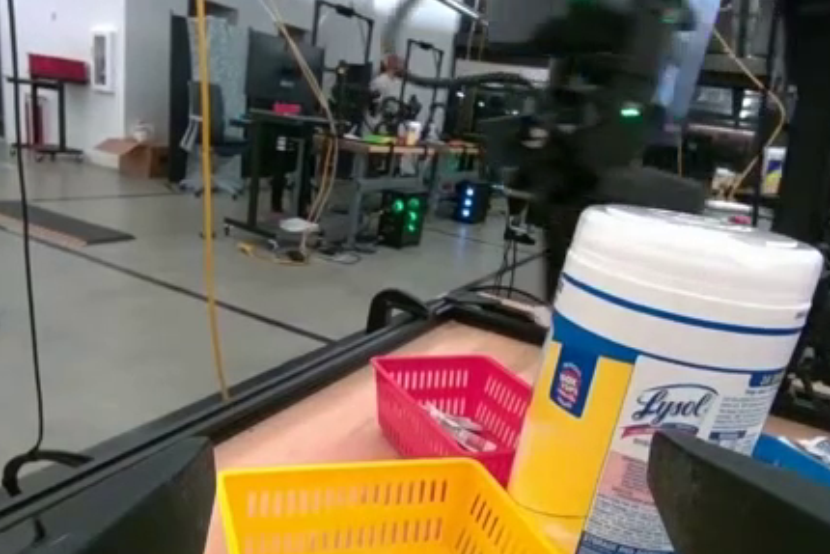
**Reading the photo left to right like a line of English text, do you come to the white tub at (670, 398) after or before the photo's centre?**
after

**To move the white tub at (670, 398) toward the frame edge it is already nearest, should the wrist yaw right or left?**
left

